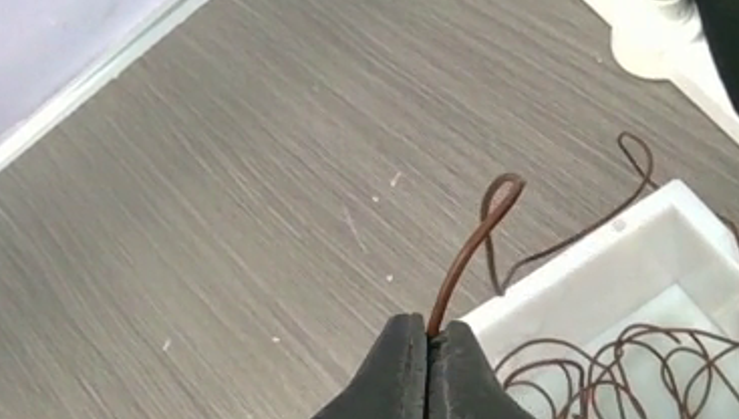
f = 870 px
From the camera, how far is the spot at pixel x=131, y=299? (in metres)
I'd estimate 0.546 m.
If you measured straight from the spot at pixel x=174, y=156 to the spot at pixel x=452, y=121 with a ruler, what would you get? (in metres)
Best guess: 0.192 m.
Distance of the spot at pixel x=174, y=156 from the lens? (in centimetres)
Roughly 59.9 cm.
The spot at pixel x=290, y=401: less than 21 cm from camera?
no
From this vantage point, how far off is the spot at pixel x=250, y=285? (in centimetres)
52.4 cm from the camera.
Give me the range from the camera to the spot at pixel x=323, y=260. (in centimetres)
The depth is 51.5 cm.
